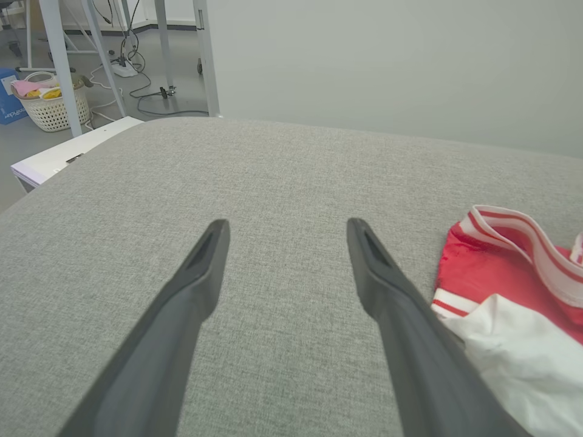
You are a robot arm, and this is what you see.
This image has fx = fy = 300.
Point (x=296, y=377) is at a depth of 6.1 inches.
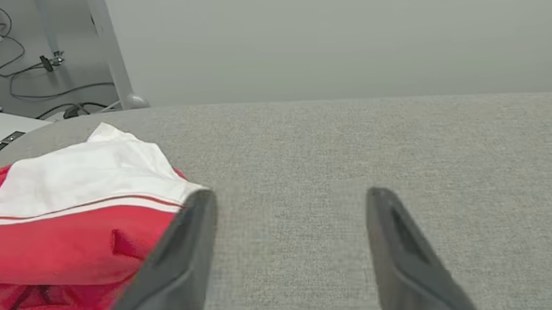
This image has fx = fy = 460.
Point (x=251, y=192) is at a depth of 13.2 inches.
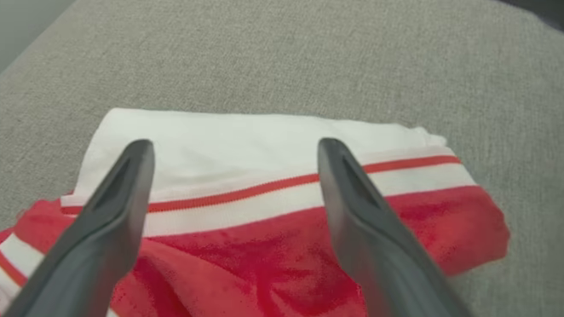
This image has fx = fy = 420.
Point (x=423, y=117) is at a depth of 9.4 inches.
